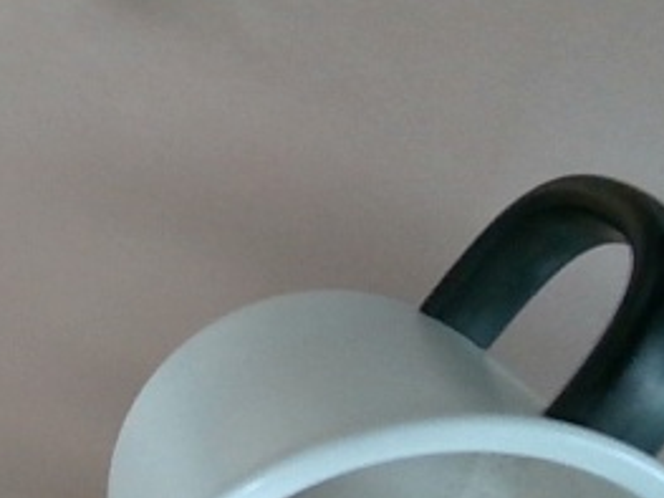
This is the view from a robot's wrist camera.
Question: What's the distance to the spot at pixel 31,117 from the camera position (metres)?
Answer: 0.455 metres

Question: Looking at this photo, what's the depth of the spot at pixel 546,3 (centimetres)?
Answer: 49.3 centimetres

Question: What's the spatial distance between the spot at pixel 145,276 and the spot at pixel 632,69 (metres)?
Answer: 0.257 metres

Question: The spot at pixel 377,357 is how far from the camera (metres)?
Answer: 0.147 metres

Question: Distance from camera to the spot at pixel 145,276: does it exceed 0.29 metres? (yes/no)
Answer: Yes

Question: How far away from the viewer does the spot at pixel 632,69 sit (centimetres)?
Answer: 50.7 centimetres

